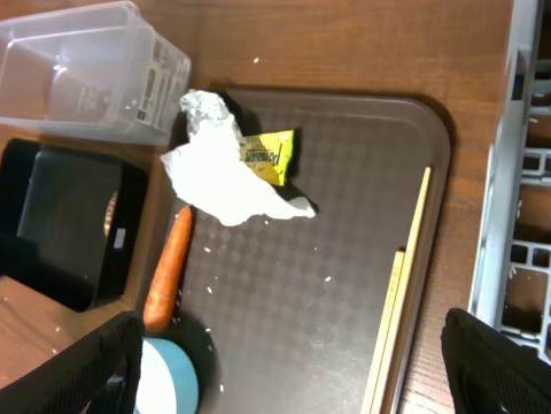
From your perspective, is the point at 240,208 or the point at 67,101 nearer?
the point at 240,208

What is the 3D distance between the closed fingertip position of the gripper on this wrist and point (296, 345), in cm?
26.1

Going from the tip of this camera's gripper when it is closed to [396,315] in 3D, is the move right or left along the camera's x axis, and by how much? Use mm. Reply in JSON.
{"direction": "right", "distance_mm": 92}

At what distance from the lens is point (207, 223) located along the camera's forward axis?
1.340ft

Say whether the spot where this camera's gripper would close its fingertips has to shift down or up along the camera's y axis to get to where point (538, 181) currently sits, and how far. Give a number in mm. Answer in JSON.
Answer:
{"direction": "up", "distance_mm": 53}

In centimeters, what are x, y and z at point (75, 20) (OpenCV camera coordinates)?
(-23.8, -22.3, 45.5)

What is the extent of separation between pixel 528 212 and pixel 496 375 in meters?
0.234

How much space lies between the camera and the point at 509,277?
0.261m

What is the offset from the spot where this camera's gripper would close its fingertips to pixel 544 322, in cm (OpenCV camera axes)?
(17.4, 4.3, 14.1)

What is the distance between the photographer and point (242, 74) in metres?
0.415

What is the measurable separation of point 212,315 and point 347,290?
0.149 metres

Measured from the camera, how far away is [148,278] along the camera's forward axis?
439 millimetres

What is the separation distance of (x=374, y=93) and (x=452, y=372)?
287 millimetres

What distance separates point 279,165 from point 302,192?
3.6 cm

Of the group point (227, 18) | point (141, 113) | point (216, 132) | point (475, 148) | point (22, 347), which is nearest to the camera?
point (475, 148)

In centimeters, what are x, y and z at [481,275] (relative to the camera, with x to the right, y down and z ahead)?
(11.0, 3.6, 19.1)

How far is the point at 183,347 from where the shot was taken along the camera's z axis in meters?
0.403

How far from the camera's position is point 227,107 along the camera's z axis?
415 millimetres

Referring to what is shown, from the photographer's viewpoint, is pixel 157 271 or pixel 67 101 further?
pixel 67 101

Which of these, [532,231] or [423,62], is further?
[423,62]

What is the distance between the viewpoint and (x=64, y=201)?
543 millimetres

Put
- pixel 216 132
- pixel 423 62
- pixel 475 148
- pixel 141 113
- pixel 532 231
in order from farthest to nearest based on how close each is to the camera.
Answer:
pixel 141 113
pixel 216 132
pixel 423 62
pixel 475 148
pixel 532 231

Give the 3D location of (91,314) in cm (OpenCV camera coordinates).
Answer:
(-23.4, 13.7, 48.7)

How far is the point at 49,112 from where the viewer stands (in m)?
0.595

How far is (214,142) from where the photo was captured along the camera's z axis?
14.20 inches

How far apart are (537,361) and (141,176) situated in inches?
17.57

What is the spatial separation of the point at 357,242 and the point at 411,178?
71 millimetres
